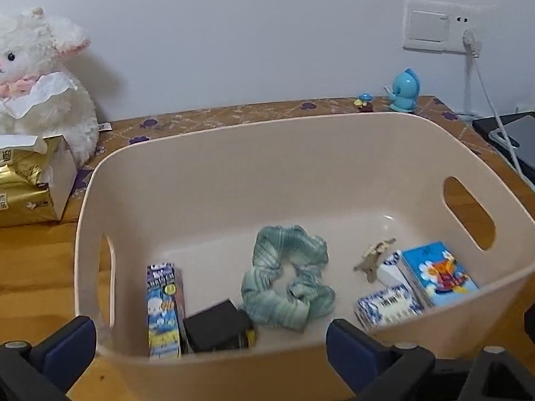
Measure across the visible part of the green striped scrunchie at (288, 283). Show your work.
Real size ≈ 8.0 cm
Opposite edges: (282, 328), (298, 225)
Apparent size = √((298 − 282)² + (328 − 225)²) = 104 px
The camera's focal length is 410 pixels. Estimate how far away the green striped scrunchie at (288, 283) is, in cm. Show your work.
Distance from the camera = focal length × real size ÷ apparent size = 410 × 8.0 ÷ 104 = 31.5 cm
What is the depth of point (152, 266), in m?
0.342
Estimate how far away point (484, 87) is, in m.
0.543
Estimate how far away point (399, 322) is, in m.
0.173
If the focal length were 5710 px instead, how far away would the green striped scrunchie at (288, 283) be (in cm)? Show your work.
Distance from the camera = focal length × real size ÷ apparent size = 5710 × 8.0 ÷ 104 = 439.2 cm
